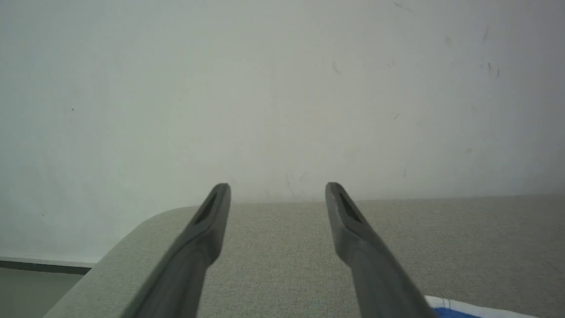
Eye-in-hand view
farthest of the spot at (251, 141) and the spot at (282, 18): spot at (251, 141)
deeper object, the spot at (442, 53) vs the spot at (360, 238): spot at (442, 53)
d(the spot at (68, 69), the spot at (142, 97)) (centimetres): 17.8
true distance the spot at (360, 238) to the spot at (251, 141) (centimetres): 48.7
